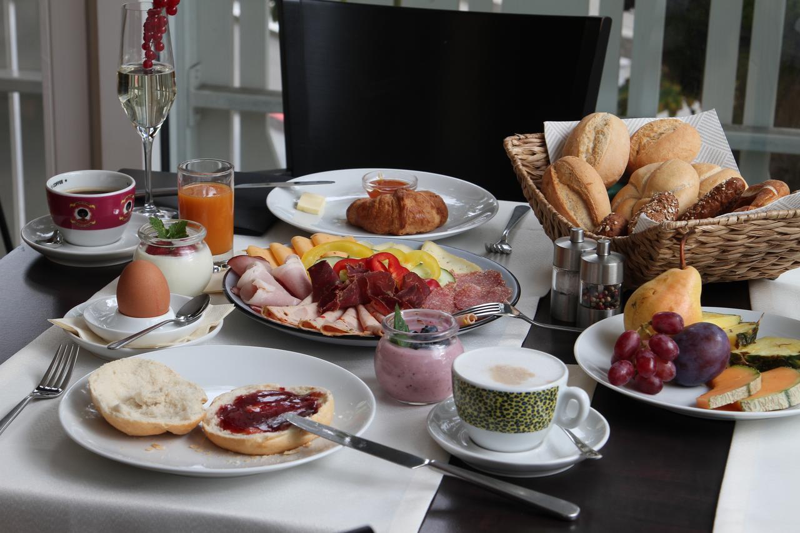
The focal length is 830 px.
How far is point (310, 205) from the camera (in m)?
1.60
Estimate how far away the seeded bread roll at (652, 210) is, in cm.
123.3
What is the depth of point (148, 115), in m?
1.48
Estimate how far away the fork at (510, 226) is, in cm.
148.2
